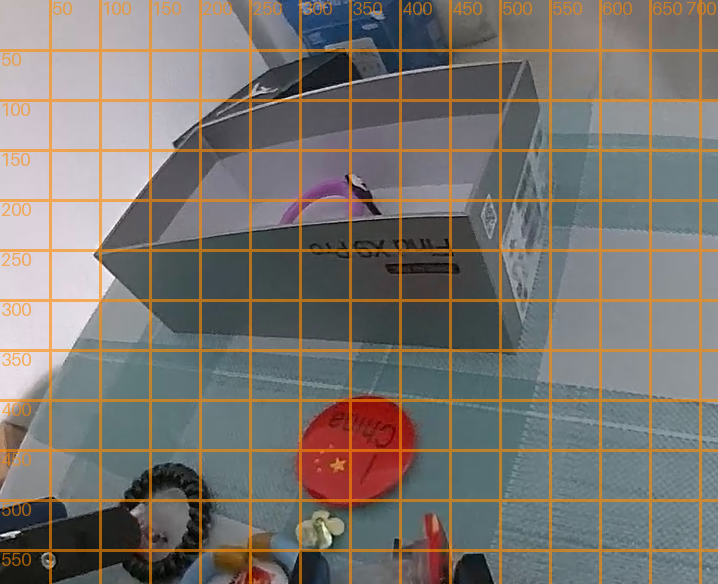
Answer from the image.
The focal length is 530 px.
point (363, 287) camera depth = 7 inches.
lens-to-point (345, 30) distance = 50 inches.
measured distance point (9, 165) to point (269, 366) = 36 inches.
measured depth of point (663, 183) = 8 inches.
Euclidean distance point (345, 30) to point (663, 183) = 49 inches.
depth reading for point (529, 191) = 7 inches.
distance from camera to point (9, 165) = 32 inches.
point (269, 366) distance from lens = 9 inches.
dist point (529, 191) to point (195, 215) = 7 inches.
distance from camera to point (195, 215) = 11 inches.
